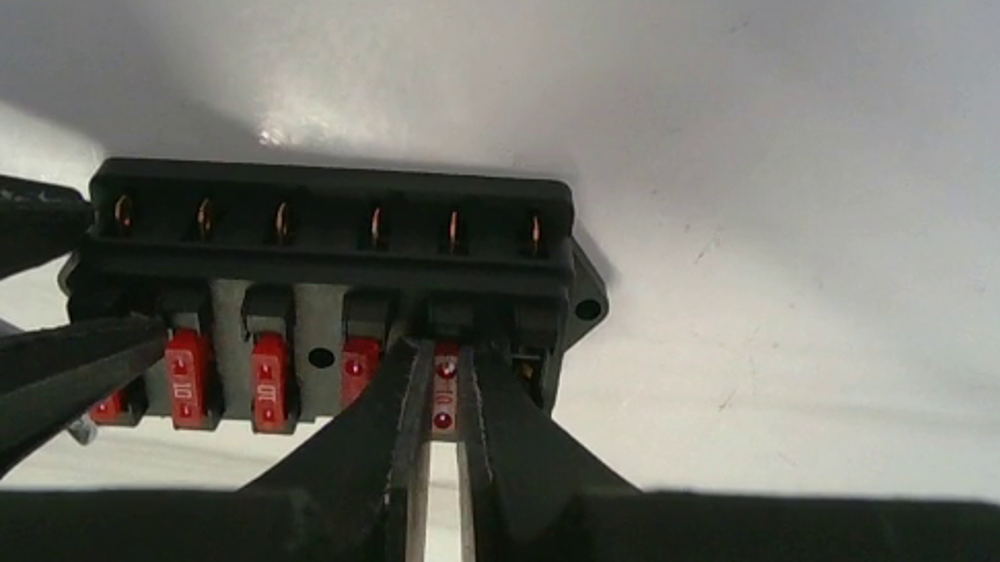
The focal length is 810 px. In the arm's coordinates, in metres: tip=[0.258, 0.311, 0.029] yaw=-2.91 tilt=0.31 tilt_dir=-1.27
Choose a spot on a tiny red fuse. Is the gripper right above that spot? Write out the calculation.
Tiny red fuse: at (272, 361)
Going straight down, the gripper lands at: (435, 267)
Gap right in the image ≈ -0.027 m
Gap up in the image ≈ 0.001 m
Image right, in the arm's axes = (cos(yaw), sin(yaw)) = (cos(-2.91), sin(-2.91)) = (-0.973, -0.230)
Image up, in the arm's axes = (-sin(yaw), cos(yaw)) = (0.230, -0.973)
Move = gap right · image right + gap up · image up = -0.027 · (-0.973, -0.230) + 0.001 · (0.230, -0.973) = (0.027, 0.005) m
New position = tip + move = (0.258, 0.311) + (0.027, 0.005) = (0.285, 0.316) m
Length of the move = √(0.027² + 0.005²) = 0.027 m
Lined up (within 0.02 m)? 0.027 ≥ 0.02, so no
